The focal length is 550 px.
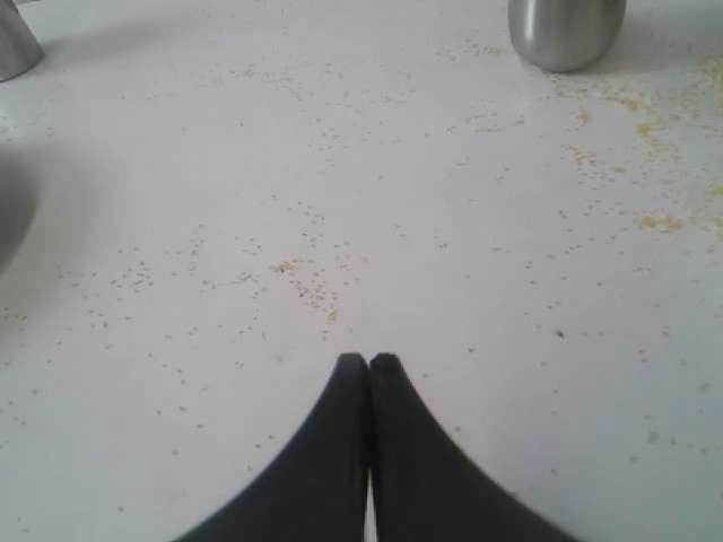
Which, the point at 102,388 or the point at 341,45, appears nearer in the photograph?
the point at 102,388

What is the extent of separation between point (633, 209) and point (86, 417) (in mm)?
286

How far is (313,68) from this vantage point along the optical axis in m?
0.451

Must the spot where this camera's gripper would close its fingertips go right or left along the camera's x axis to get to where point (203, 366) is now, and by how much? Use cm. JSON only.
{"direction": "left", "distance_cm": 7.6}

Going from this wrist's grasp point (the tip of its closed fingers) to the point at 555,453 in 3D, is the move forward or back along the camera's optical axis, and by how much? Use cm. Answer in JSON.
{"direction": "forward", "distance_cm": 9.2}

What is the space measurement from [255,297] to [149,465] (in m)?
0.092

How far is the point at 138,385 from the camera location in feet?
0.862

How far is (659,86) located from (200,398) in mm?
331

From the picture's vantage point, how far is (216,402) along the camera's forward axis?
0.819ft

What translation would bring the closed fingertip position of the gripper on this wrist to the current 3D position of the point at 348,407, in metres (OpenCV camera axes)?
(-0.004, -0.005, -0.028)

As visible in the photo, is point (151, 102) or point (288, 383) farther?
point (151, 102)

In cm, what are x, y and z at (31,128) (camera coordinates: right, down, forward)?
(-26.7, -9.6, 45.7)

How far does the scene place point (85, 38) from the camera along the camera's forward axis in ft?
1.861

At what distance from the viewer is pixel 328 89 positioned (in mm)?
424

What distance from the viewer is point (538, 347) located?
244mm

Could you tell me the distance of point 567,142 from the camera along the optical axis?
0.337 m

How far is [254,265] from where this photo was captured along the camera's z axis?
0.306 meters

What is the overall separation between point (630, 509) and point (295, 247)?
0.196 metres

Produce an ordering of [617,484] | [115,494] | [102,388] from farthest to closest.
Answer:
[102,388], [115,494], [617,484]

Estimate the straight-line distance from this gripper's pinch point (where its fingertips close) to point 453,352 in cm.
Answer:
13.6

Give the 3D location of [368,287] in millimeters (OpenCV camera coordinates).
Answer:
(5, 21, 282)

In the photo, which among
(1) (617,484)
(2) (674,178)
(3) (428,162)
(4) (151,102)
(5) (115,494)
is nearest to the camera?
(1) (617,484)

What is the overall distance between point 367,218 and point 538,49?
0.168 m

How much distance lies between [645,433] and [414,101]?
262 millimetres

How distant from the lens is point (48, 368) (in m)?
0.278

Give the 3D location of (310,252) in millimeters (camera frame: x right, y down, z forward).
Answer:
(-27, 3, 307)
